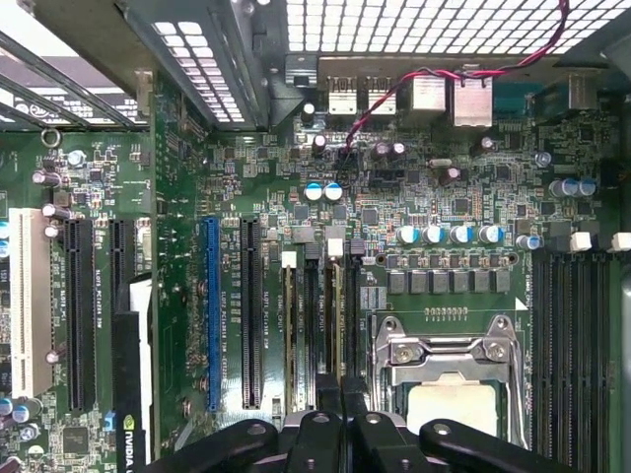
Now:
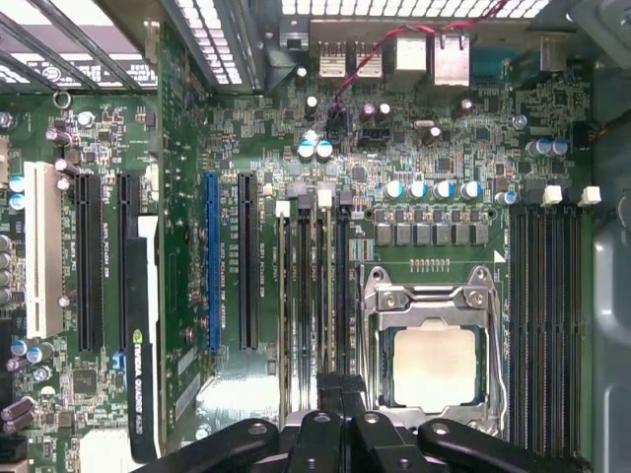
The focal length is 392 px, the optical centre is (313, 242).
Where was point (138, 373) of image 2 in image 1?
[129, 463]
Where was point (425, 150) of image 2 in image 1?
[441, 190]
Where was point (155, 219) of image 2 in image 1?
[148, 288]
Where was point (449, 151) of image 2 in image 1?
[467, 191]
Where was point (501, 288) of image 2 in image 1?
[522, 338]
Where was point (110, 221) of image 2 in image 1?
[103, 268]
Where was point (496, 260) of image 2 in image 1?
[517, 308]
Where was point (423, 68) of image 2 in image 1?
[442, 108]
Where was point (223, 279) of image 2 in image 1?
[224, 329]
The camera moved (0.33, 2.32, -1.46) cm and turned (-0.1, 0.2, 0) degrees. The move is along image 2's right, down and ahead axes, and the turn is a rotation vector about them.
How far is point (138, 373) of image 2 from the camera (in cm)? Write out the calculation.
Same point in image 1: (129, 463)
Lens distortion: small
Without the rotation = (129, 463) rotated by (0.1, -0.2, 0) degrees = (128, 462)
Parallax in y = 462 - 373 = 89 px
Pixels from centre = 462 - 242 = 220 px
Depth = (focal length * move down - pixels from centre * move ahead) / parallax = (392 * 2.32 - 220 * (-1.46)) / 89 = (909.44 - (-321.2)) / 89 = 1230.64 / 89 = 13.8 cm
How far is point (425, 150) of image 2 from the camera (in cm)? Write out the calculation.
Same point in image 1: (441, 190)
Lens distortion: small
Without the rotation = (441, 190) rotated by (0.1, -0.2, 0) degrees = (440, 189)
Parallax in y = 189 - 150 = 39 px
Pixels from centre = 189 - 242 = -53 px
Depth = (focal length * move down - pixels from centre * move ahead) / parallax = (392 * 2.32 - (-53) * (-1.46)) / 39 = (909.44 - 77.38) / 39 = 832.06 / 39 = 21.3 cm
